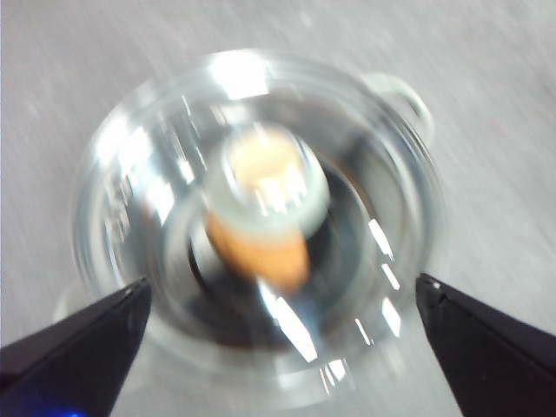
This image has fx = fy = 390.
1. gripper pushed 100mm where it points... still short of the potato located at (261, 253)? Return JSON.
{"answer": true}
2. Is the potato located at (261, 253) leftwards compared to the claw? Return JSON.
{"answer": true}
